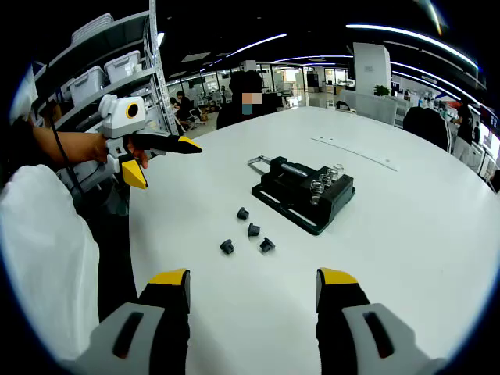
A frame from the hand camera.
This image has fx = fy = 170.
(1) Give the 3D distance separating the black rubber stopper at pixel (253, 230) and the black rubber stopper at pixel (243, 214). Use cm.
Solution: 3.9cm
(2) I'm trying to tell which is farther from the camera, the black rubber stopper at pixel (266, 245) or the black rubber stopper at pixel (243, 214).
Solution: the black rubber stopper at pixel (243, 214)
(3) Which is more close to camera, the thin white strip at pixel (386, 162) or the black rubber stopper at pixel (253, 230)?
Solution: the black rubber stopper
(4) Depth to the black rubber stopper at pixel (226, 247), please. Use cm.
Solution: 20.8cm
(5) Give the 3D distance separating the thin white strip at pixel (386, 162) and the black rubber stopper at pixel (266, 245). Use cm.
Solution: 39.5cm
